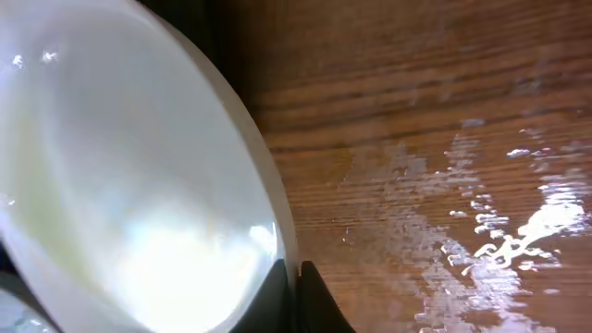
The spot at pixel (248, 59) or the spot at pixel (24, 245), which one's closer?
the spot at pixel (248, 59)
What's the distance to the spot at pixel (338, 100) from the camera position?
12.9 cm
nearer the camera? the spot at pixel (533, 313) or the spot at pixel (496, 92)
the spot at pixel (496, 92)
